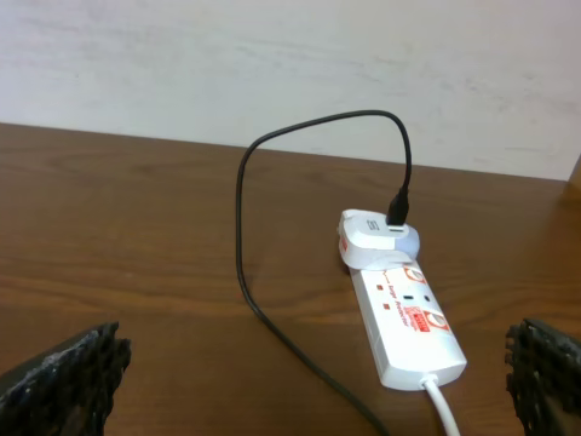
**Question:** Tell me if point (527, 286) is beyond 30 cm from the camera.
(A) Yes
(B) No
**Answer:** A

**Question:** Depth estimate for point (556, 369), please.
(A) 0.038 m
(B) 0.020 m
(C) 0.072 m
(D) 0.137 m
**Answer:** C

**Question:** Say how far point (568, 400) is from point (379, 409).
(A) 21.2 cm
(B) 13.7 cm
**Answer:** A

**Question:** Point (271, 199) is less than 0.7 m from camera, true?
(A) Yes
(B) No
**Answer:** A

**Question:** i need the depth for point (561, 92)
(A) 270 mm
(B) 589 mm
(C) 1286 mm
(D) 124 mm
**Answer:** B

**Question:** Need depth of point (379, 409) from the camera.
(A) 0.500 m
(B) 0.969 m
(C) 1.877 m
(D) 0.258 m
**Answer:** D

